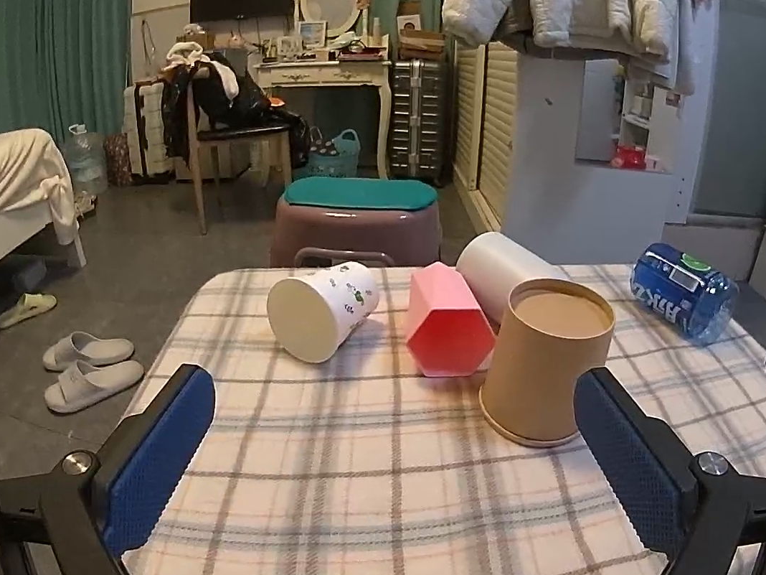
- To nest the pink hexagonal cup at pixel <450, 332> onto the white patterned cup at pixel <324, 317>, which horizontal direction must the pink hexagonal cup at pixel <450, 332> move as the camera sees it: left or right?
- Left
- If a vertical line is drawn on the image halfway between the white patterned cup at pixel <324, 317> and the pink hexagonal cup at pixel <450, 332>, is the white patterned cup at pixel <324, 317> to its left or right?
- Left
